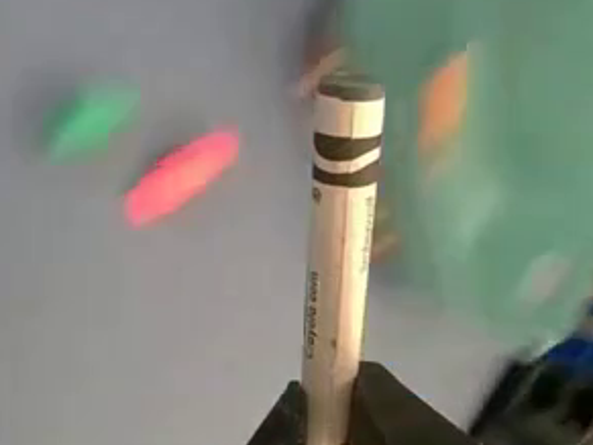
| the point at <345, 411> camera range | 0.086 m |
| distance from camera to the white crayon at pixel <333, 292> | 0.087 m |
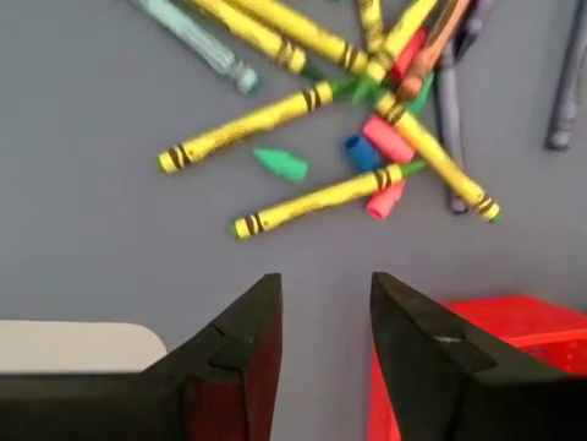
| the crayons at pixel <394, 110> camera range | 0.171 m |
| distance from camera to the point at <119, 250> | 0.181 m |
